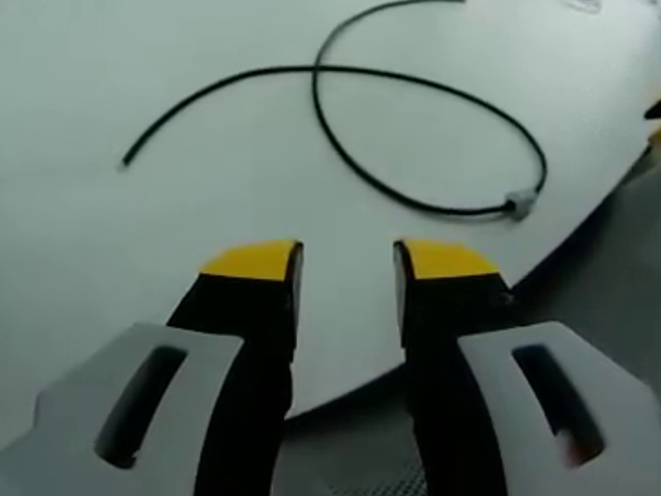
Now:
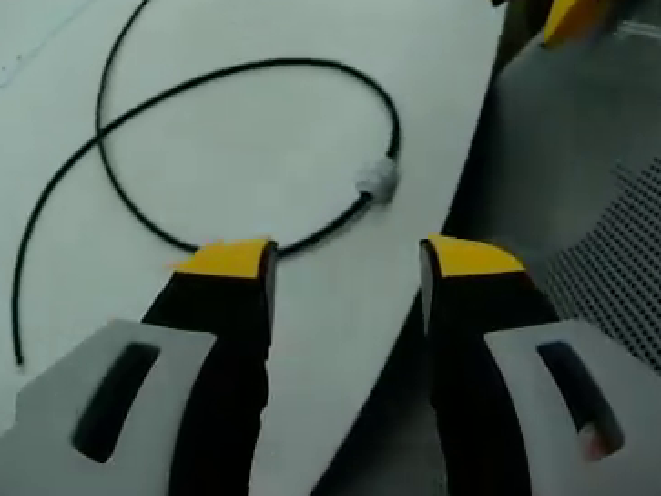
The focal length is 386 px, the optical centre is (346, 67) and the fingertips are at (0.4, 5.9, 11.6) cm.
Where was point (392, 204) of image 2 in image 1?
[521, 223]
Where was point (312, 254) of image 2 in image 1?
[454, 224]
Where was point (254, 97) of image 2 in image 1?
[446, 110]
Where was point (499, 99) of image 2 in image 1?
[616, 203]
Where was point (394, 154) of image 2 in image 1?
[538, 191]
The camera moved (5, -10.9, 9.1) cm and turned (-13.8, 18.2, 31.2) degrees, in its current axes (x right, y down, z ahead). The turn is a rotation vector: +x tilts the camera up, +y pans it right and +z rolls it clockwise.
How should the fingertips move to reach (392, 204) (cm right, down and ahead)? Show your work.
In image 1: (521, 223)
Lens distortion: noticeable, but triangulation still works here
With the camera's turn undone = (521, 223) rotated by (13.8, -18.2, -31.2) degrees = (412, 50)
Disparity in y = 50 - 204 = -154 px
Pixels from centre = 50 - 67 = -17 px
Depth = (focal length * move down - pixels from centre * move ahead) / disparity = (386 * (-10.9) - (-17) * 9.1) / (-154) = (-4207.4 - (-154.7)) / (-154) = -4052.7 / (-154) = 26.3 cm
Right of the camera ~ 3.2 cm
Down from the camera ~ 9.8 cm
Offset = (right, down, depth) - fingertips = (3.2, 9.8, 26.3) - (0.4, 5.9, 11.6) = (2.8, 3.9, 14.7) cm
Between the fingers? no
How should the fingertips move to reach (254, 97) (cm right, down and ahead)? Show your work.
In image 1: (446, 110)
Lens distortion: small
With the camera's turn undone = (446, 110) rotated by (13.8, -18.2, -31.2) degrees = (310, -4)
Disparity in y = -4 - 97 = -101 px
Pixels from centre = -4 - 67 = -71 px
Depth = (focal length * move down - pixels from centre * move ahead) / disparity = (386 * (-10.9) - (-71) * 9.1) / (-101) = (-4207.4 - (-646.1)) / (-101) = -3561.3 / (-101) = 35.3 cm
Right of the camera ~ -8.7 cm
Down from the camera ~ 2.8 cm
Offset = (right, down, depth) - fingertips = (-8.7, 2.8, 35.3) - (0.4, 5.9, 11.6) = (-9.1, -3.1, 23.7) cm
Between the fingers? no
